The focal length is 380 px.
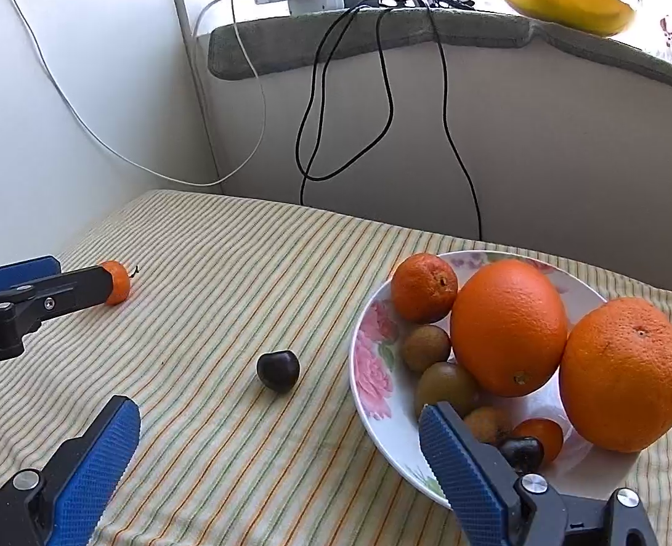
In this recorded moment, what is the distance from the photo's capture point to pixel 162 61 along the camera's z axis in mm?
446

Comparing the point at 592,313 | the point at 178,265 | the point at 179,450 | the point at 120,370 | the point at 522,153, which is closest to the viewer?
the point at 592,313

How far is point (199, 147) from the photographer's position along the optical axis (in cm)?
55.6

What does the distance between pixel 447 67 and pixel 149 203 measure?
0.387m

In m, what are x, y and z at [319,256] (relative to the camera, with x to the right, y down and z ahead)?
(-0.014, -0.013, 0.312)

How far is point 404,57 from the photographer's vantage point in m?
0.373

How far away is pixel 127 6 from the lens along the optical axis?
35.8 cm

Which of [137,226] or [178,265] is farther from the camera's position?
[137,226]

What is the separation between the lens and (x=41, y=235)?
344 mm

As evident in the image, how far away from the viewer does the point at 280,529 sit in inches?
5.70

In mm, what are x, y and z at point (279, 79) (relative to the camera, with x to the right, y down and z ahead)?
(-66, -256, 451)

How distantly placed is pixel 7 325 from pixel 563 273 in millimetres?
301

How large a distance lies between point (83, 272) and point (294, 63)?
39.3cm

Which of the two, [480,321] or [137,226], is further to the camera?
[137,226]

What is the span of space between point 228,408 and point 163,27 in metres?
0.522

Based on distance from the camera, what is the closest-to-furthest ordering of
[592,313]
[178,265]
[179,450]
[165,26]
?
[592,313] < [179,450] < [178,265] < [165,26]

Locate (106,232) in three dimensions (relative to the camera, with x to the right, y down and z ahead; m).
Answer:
(-0.267, -0.053, 0.387)

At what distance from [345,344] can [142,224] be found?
0.289 m

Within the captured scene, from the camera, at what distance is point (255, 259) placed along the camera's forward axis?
31.3 cm

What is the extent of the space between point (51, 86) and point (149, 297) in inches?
11.51

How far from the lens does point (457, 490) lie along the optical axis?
0.262 ft

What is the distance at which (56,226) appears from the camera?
1.182 ft
